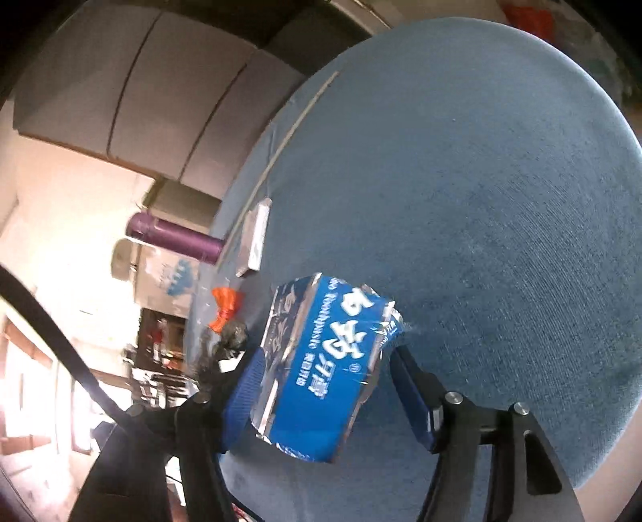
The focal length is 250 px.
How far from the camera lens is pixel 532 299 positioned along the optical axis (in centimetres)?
9.2

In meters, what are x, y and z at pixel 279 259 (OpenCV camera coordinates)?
(-0.054, -0.028, 0.292)

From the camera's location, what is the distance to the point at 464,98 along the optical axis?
14.0 centimetres

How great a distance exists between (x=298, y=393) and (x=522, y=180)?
0.565 feet

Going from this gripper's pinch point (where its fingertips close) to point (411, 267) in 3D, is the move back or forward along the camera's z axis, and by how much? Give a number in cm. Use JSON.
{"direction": "forward", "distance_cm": 2.6}

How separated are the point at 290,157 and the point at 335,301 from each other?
33.2 cm

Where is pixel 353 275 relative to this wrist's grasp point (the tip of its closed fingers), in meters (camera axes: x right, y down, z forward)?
(0.022, -0.043, 0.065)

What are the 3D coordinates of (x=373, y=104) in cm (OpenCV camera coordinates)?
(5.8, -21.4, 23.4)

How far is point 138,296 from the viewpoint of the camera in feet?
4.588

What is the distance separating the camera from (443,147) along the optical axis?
0.152m

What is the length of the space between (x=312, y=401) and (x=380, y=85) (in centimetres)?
33.8

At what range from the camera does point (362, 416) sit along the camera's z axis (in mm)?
152

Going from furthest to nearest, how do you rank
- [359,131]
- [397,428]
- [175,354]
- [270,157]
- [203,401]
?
[175,354]
[270,157]
[359,131]
[397,428]
[203,401]

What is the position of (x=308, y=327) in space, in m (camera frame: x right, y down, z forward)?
(-0.007, 0.020, 0.112)

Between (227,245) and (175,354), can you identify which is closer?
(227,245)

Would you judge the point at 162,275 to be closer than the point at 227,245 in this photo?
No

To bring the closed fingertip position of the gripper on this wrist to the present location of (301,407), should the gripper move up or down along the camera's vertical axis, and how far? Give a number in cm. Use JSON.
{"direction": "down", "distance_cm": 2.1}

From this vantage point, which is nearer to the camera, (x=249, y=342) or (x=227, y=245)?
(x=249, y=342)

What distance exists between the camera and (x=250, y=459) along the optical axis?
9.48 inches

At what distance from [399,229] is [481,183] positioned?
0.070 meters

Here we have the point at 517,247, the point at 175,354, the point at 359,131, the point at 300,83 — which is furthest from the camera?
the point at 175,354

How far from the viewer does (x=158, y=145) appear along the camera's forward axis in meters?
0.599

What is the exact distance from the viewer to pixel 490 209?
119 millimetres

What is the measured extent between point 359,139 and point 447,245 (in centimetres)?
17.0

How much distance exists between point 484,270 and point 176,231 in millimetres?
521

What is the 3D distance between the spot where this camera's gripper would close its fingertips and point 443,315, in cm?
7.0

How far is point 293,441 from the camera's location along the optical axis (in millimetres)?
100
